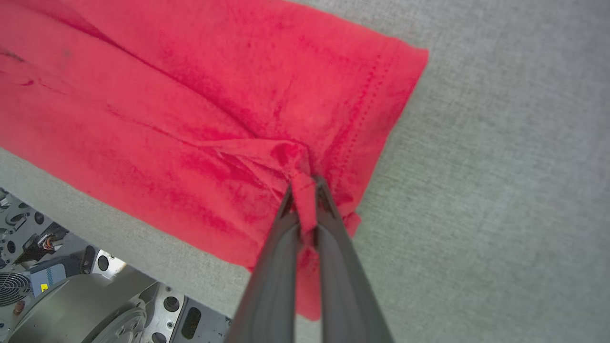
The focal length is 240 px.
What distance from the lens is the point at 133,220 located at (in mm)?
146

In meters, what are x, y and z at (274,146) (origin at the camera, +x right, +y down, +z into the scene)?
(-0.013, -0.010, 0.105)

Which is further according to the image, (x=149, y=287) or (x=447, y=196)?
(x=149, y=287)

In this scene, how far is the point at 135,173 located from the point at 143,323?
14.64 inches

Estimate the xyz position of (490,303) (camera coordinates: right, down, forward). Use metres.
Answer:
(0.093, 0.067, 0.111)

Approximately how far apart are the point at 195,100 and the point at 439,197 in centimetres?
12.5

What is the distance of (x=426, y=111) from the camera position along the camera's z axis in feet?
0.341

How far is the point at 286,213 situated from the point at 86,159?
0.128 metres

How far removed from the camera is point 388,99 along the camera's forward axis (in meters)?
0.098

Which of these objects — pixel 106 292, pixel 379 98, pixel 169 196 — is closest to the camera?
pixel 379 98

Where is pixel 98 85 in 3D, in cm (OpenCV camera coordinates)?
(-10.6, -4.4, 11.6)

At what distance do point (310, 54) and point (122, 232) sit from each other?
0.164 m

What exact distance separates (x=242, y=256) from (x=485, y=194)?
121 mm

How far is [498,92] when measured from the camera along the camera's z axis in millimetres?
99

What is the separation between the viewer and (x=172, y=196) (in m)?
0.122

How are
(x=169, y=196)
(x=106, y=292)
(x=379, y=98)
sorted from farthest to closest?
(x=106, y=292) > (x=169, y=196) > (x=379, y=98)

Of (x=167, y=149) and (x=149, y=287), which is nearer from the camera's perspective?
(x=167, y=149)

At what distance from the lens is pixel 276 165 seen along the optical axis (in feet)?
0.346

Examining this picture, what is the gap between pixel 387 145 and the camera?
0.109m

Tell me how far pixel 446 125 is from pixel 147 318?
0.500 metres

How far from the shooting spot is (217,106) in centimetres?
11.3

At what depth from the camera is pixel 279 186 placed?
4.25 inches

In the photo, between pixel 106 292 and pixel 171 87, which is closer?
pixel 171 87
